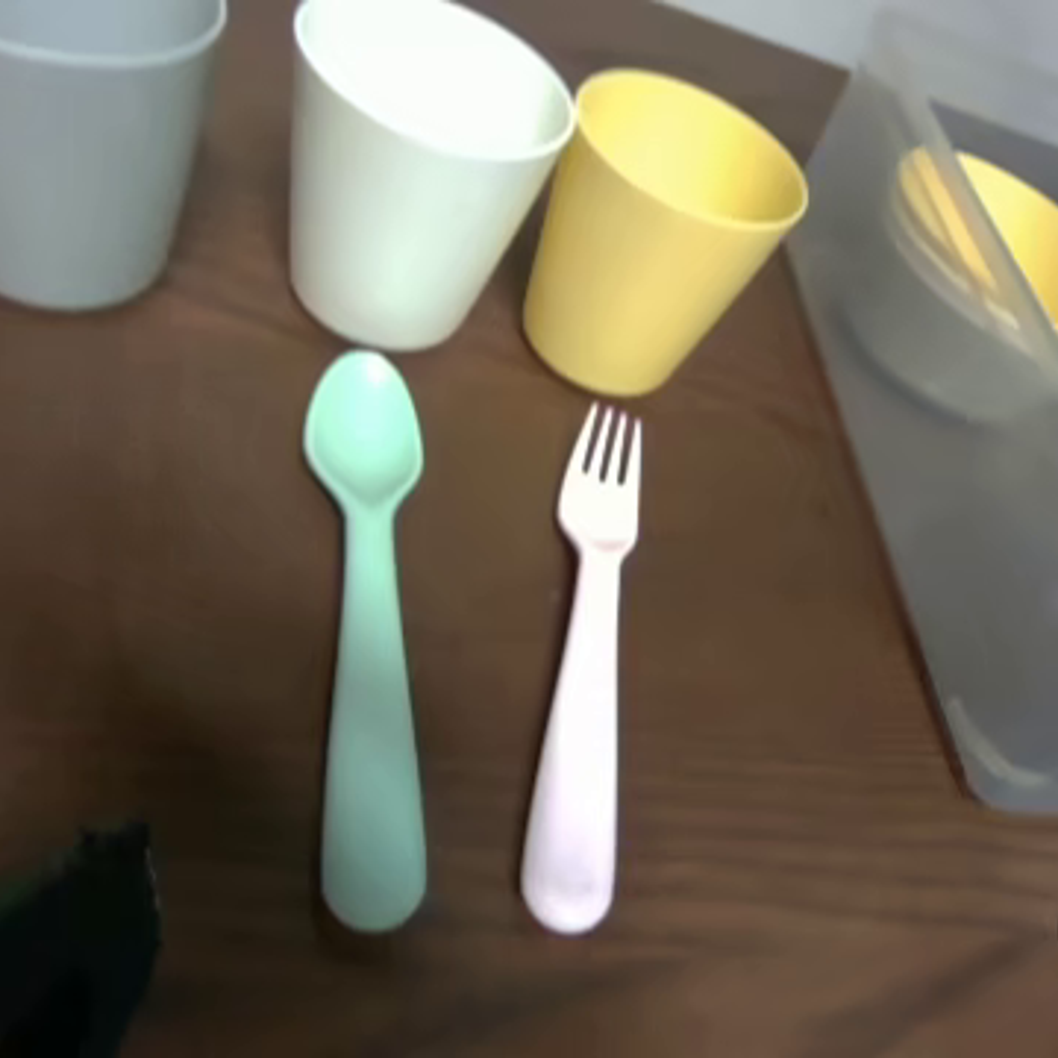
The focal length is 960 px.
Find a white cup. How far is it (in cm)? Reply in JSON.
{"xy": [418, 216], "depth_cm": 25.4}
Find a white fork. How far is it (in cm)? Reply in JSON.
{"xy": [568, 880], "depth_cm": 21.7}
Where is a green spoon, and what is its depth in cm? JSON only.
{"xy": [360, 424], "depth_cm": 27.2}
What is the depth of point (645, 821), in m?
0.24
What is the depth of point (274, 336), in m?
0.29
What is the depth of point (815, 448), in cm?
36.2
